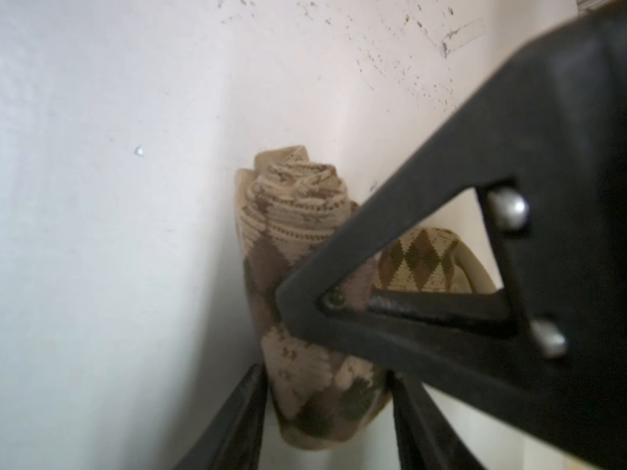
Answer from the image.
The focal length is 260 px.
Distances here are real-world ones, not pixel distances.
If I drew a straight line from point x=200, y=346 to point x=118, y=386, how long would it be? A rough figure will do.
about 23 millimeters
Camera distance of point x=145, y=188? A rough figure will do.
about 85 millimeters
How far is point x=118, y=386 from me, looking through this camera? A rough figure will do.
about 84 millimeters
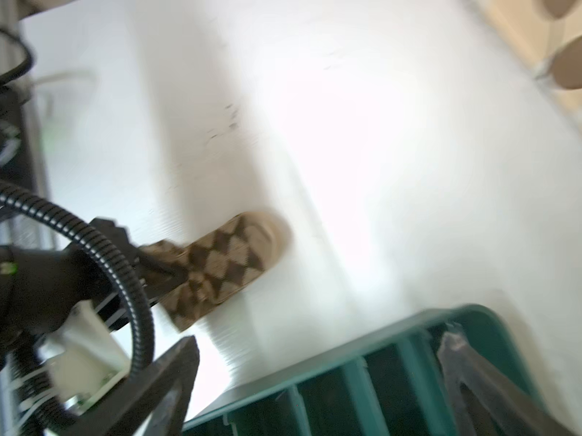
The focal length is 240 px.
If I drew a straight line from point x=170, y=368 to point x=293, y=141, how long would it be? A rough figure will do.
about 302 millimeters
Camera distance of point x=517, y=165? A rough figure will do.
about 299 millimeters
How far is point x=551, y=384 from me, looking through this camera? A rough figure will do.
about 238 millimeters
